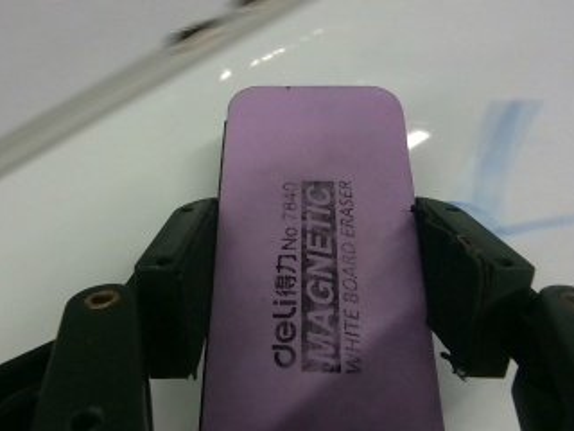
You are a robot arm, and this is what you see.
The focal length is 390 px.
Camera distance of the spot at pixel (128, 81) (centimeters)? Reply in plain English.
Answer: The spot at pixel (128, 81) has a depth from the camera of 16.0 cm.
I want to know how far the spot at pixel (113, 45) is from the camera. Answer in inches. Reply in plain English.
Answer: Relative to the camera, the spot at pixel (113, 45) sits at a depth of 7.1 in.
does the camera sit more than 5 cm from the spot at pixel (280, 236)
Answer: Yes.
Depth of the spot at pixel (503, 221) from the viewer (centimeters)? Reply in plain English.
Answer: The z-distance from the camera to the spot at pixel (503, 221) is 12.8 cm.
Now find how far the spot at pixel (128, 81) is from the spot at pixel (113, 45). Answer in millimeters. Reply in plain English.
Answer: As the crow flies, the spot at pixel (113, 45) to the spot at pixel (128, 81) is 34 mm.
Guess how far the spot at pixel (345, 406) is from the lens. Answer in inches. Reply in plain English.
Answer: The spot at pixel (345, 406) is at a depth of 2.9 in.
